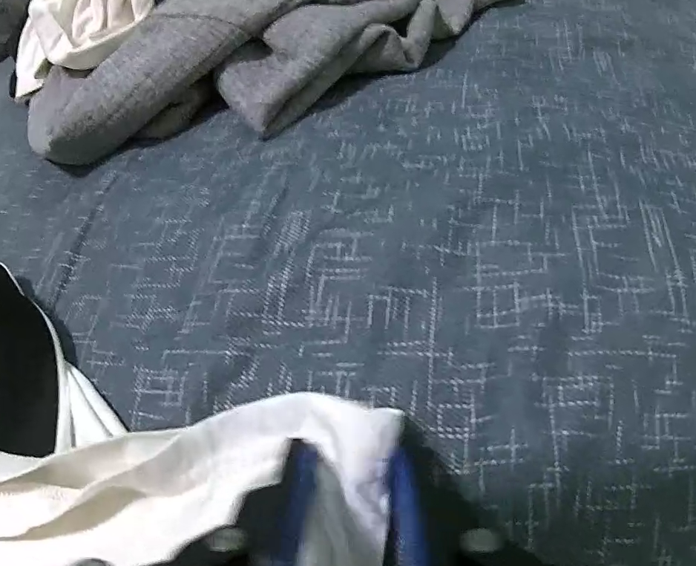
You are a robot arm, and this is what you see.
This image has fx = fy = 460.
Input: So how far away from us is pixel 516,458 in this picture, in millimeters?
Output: Around 111 mm
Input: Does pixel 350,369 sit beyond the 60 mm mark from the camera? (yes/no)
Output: Yes
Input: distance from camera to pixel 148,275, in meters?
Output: Around 0.181 m
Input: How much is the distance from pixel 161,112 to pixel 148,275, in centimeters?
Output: Around 12.1 cm
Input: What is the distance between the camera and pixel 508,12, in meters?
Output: Around 0.266 m
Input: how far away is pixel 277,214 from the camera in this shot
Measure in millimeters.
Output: Around 184 mm
